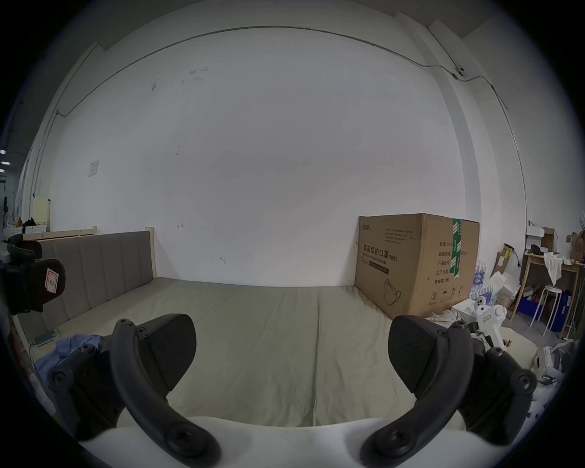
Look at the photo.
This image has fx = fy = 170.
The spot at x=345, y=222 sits 1.127 metres from the camera.
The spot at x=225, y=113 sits 1.013 metres from the camera.
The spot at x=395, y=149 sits 1.093 metres from the camera.
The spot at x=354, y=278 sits 1.163 metres from the camera.
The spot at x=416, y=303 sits 0.568 metres from the camera.
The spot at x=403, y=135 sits 1.085 metres from the camera.
